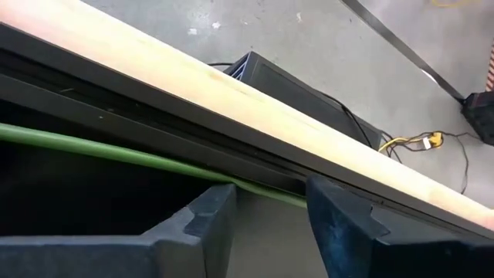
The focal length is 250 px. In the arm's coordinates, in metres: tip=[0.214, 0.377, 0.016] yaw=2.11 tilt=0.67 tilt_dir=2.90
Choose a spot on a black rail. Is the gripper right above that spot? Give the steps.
Black rail: at (154, 100)
Going straight down, the gripper lands at: (271, 184)
Error right in the picture: about -0.049 m
Error up in the picture: about 0.031 m
Picture right, in the arm's axes = (cos(yaw), sin(yaw)) = (cos(2.11), sin(2.11)) = (-0.513, 0.858)
Picture up, in the arm's axes = (-sin(yaw), cos(yaw)) = (-0.858, -0.513)
Move = error right * picture right + error up * picture up = -0.049 * (-0.513, 0.858) + 0.031 * (-0.858, -0.513) = (-0.001, -0.058) m
New position = tip + move = (0.214, 0.377) + (-0.001, -0.058) = (0.213, 0.319) m
Distance to move = sqrt((-0.001)^2 + (-0.058)^2) = 0.058 m
Lined up (within 0.02 m)? 0.058 >= 0.02, so no
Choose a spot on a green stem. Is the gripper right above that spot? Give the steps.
Green stem: at (116, 150)
Going straight down, the gripper lands at: (271, 184)
Error right in the picture: about -0.061 m
Error up in the picture: about 0.013 m
Picture right, in the arm's axes = (cos(yaw), sin(yaw)) = (cos(2.11), sin(2.11)) = (-0.513, 0.858)
Picture up, in the arm's axes = (-sin(yaw), cos(yaw)) = (-0.858, -0.513)
Move = error right * picture right + error up * picture up = -0.061 * (-0.513, 0.858) + 0.013 * (-0.858, -0.513) = (0.020, -0.059) m
New position = tip + move = (0.214, 0.377) + (0.020, -0.059) = (0.234, 0.318) m
Distance to move = sqrt(0.020^2 + (-0.059)^2) = 0.062 m
Lined up (within 0.02 m)? 0.062 >= 0.02, so no
